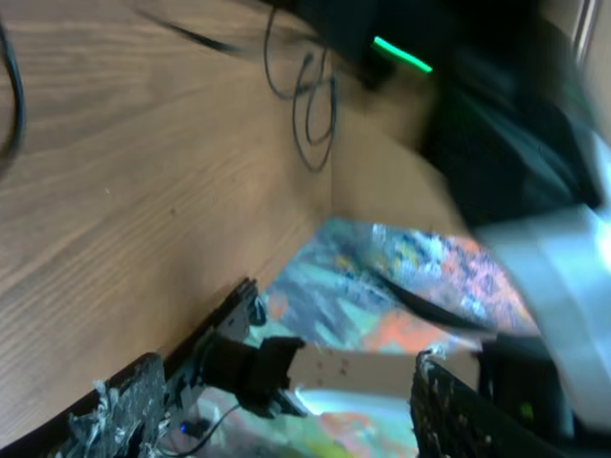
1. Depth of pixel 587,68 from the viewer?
71.0 centimeters
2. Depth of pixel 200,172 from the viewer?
50.6 centimeters
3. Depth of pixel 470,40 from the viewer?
14.1 centimeters
